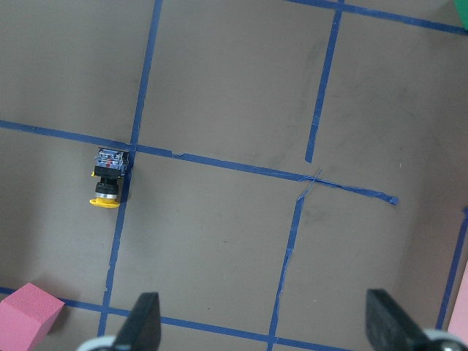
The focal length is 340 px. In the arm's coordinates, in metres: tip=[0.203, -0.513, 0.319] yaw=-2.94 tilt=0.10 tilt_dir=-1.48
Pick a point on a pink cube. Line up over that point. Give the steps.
Pink cube: at (30, 311)
Spot straight below the gripper: (244, 216)
Gap right in the picture ≈ -0.277 m
Gap up in the picture ≈ -0.111 m
Picture right, in the arm's axes = (cos(yaw), sin(yaw)) = (cos(-2.94), sin(-2.94)) = (-0.980, -0.200)
Picture up, in the arm's axes = (-sin(yaw), cos(yaw)) = (0.200, -0.980)
Move = gap right × picture right + gap up × picture up = -0.277 × (-0.980, -0.200) + (-0.111) × (0.200, -0.980) = (0.249, 0.164) m
Goal = tip + move = (0.203, -0.513) + (0.249, 0.164) = (0.452, -0.349) m
Distance to move = √(0.249² + 0.164²) = 0.298 m
Lined up before moving (within 0.02 m)? 0.298 ≥ 0.02, so no
